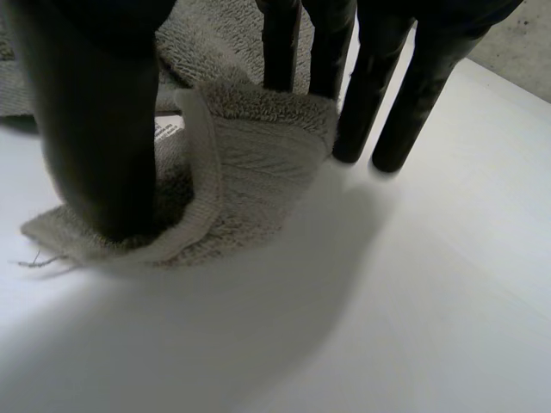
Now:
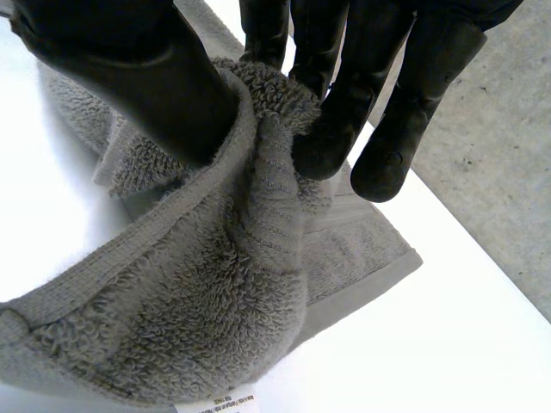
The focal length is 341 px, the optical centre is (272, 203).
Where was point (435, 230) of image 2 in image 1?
[508, 101]
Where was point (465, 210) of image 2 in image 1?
[531, 76]
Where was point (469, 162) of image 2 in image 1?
[526, 22]
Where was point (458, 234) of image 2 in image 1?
[532, 101]
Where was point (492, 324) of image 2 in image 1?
out of view
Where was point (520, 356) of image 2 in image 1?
out of view
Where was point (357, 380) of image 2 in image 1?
[501, 236]
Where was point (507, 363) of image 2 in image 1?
out of view
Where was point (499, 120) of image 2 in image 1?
out of view
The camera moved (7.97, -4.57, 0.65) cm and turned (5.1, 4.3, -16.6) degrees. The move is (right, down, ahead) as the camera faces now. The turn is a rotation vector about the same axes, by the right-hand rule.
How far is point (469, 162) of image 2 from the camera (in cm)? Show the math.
Same point in image 1: (526, 22)
Lens distortion: small
With the camera's turn undone = (526, 22) rotated by (-5.1, -4.3, 16.6) degrees = (514, 136)
Shift in x = 514 - 469 = 45 px
Pixels from centre = 514 - 272 = 242 px
Depth = (focal length * move right - pixels from centre * move ahead) / shift = (341 * 7.97 - 242 * 0.65) / 45 = (2717.77 - 157.3) / 45 = 2560.47 / 45 = 56.9 cm
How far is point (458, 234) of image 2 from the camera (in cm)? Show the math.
Same point in image 1: (532, 101)
Lens distortion: small
With the camera's turn undone = (532, 101) rotated by (-5.1, -4.3, 16.6) degrees = (504, 207)
Shift in x = 504 - 458 = 46 px
Pixels from centre = 504 - 272 = 232 px
Depth = (focal length * move right - pixels from centre * move ahead) / shift = (341 * 7.97 - 232 * 0.65) / 46 = (2717.77 - 150.8) / 46 = 2566.97 / 46 = 55.8 cm
